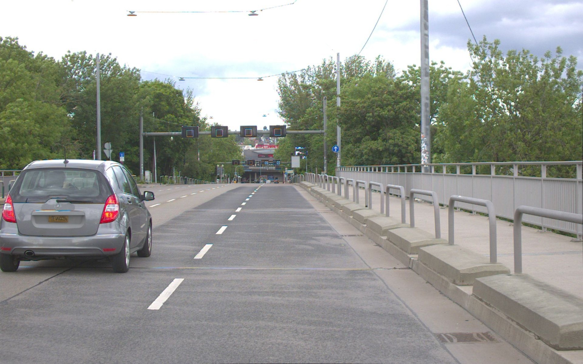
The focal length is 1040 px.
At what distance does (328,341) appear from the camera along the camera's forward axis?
8956 millimetres

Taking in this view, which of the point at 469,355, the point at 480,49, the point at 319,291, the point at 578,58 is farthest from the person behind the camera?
the point at 578,58

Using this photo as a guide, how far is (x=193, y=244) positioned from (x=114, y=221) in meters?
6.49

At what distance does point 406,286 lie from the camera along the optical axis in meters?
13.1

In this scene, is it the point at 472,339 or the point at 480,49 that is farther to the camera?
the point at 480,49

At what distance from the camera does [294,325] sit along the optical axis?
973 centimetres

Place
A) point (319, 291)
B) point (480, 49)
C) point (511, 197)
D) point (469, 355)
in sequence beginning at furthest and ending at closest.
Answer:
point (480, 49), point (511, 197), point (319, 291), point (469, 355)

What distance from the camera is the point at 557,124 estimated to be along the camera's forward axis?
128 ft

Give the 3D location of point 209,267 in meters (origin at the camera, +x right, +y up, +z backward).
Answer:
(-1.17, -1.31, -15.27)

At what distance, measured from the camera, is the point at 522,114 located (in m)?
38.9

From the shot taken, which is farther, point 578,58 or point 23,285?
point 578,58

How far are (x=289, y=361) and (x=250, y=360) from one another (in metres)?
0.30

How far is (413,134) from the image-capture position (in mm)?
77776

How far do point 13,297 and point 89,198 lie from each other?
2060 millimetres

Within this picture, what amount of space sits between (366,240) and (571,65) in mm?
19103

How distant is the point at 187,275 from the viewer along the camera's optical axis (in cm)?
1432

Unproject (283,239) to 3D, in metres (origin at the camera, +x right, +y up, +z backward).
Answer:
(-0.11, -1.23, -20.96)

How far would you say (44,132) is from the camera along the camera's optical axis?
63.4m

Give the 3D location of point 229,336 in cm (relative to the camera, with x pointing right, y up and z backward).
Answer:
(-53, -137, -911)

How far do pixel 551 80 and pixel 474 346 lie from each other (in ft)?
104

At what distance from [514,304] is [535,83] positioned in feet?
97.0

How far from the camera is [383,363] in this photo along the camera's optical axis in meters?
8.03

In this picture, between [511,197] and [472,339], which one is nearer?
[472,339]
